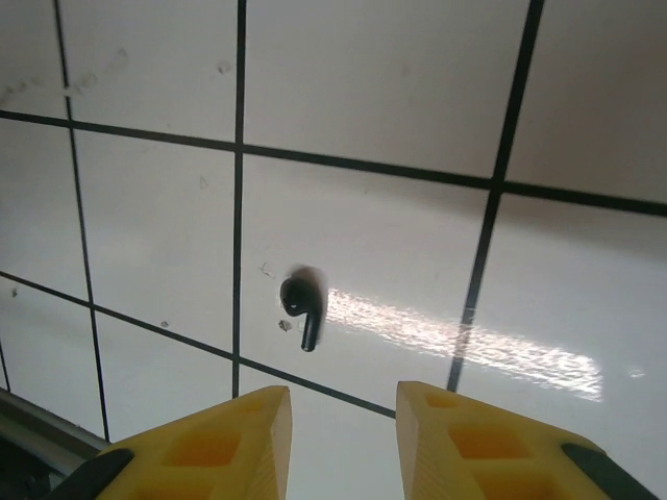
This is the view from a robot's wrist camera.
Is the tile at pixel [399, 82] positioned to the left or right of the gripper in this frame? Right
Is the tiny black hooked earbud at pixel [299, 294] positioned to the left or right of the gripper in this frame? Left
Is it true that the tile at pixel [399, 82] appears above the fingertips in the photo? Yes
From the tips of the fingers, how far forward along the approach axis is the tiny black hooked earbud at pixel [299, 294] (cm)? About 7.5 centimeters
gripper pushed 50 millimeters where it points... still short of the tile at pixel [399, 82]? Yes
